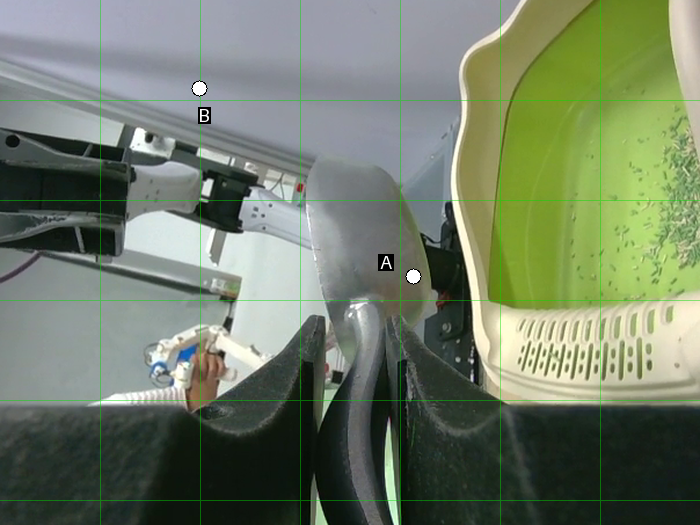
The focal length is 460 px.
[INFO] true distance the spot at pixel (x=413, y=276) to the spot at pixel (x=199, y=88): 772 millimetres.
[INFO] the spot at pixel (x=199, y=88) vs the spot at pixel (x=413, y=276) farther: The spot at pixel (x=199, y=88).
